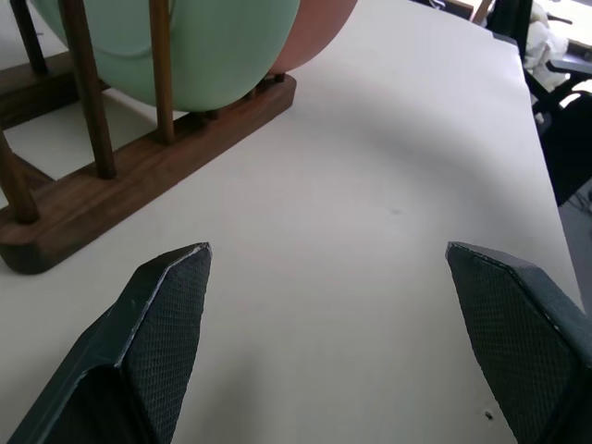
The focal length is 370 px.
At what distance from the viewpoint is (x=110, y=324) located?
61 mm

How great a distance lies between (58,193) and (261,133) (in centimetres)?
13.2

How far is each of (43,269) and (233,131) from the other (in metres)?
0.127

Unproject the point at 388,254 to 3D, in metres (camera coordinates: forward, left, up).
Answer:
(0.196, -0.049, -0.017)

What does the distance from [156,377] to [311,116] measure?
0.795 feet

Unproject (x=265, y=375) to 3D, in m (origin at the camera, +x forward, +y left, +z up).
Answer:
(0.135, 0.012, -0.056)

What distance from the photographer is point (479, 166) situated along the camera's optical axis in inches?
11.02

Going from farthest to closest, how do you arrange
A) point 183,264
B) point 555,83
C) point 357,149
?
1. point 555,83
2. point 357,149
3. point 183,264

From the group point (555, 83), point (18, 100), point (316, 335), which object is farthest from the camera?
point (555, 83)

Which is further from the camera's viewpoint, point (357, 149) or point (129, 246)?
point (357, 149)

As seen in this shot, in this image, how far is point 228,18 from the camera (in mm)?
147

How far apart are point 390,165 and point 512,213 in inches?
3.52

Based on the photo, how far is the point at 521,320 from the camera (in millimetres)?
69

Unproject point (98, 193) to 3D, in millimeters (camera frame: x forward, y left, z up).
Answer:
(160, 87, 13)

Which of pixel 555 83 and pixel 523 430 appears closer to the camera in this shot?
pixel 523 430

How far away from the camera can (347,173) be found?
0.781ft

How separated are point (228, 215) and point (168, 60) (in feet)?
0.256

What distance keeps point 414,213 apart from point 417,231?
0.051 ft

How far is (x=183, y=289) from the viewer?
0.082 metres

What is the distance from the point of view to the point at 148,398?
6.1 centimetres

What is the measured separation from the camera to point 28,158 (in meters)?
0.192

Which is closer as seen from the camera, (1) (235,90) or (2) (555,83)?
(1) (235,90)

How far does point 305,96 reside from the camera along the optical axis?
296mm
